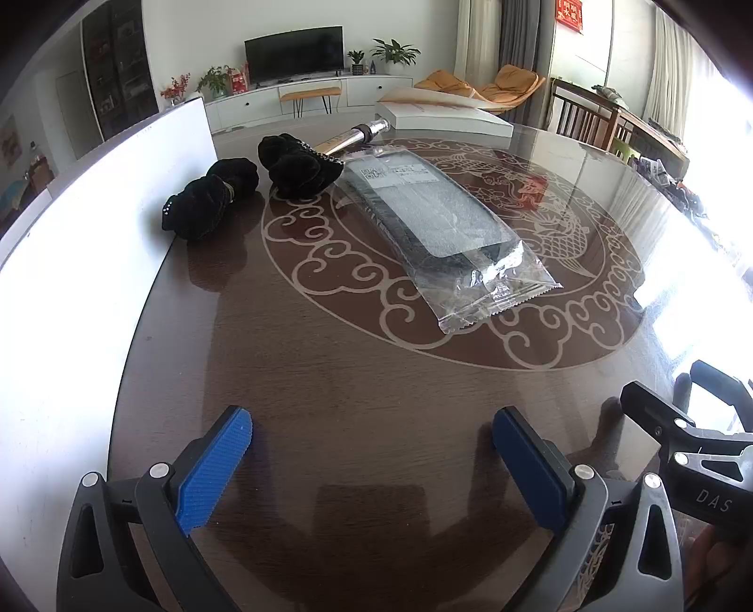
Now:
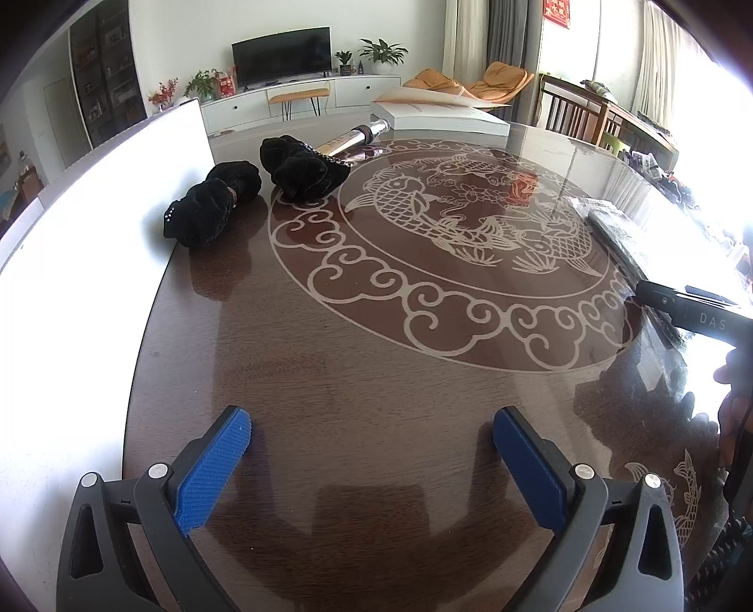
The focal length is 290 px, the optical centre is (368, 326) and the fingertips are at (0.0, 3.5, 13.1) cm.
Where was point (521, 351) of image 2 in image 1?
[499, 347]
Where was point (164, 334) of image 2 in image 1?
[159, 323]
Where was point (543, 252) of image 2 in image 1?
[533, 250]
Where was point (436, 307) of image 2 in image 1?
[414, 301]
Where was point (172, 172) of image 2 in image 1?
[173, 167]
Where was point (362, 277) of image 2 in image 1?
[344, 270]
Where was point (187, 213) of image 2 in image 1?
[184, 207]
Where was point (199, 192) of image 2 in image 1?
[196, 187]
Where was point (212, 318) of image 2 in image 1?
[206, 308]
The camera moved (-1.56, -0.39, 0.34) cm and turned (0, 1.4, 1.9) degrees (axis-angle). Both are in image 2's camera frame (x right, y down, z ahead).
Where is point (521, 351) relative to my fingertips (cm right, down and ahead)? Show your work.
In image 1: (499, 347)
Lens distortion: too large to triangulate
Depth by eye ≈ 13.4 cm
Right of the camera ≈ 7.8 cm
Down from the camera ≈ 1.3 cm
Offset = (right, down, depth) - fingertips = (7.8, 1.3, 13.4) - (0.0, 3.5, 13.1) = (7.8, -2.2, 0.3) cm
Would closing now pinch that exact spot? no
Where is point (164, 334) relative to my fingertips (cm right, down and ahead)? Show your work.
In image 1: (159, 323)
Lens distortion: too large to triangulate
Depth by eye ≈ 14.2 cm
Right of the camera ≈ -12.2 cm
Down from the camera ≈ 0.5 cm
Offset = (right, down, depth) - fingertips = (-12.2, 0.5, 14.2) - (0.0, 3.5, 13.1) = (-12.2, -3.0, 1.1) cm
Would closing now pinch that exact spot? no
